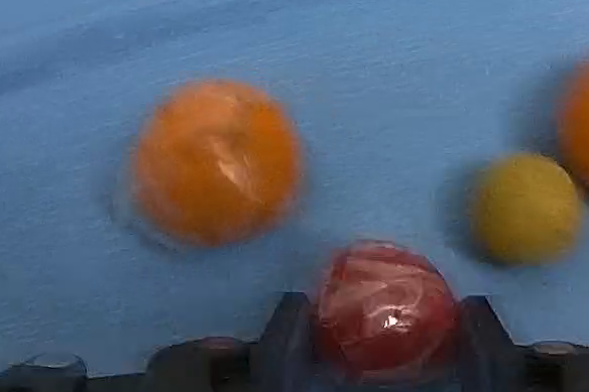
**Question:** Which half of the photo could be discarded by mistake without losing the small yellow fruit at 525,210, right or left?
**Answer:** left

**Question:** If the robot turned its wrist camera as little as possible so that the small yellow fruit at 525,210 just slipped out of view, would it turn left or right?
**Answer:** left

